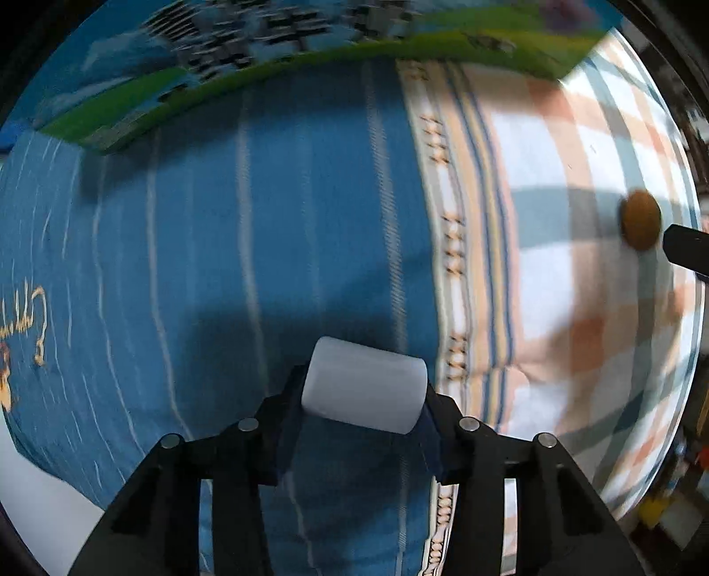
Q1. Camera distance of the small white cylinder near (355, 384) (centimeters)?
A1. 8.6 centimeters

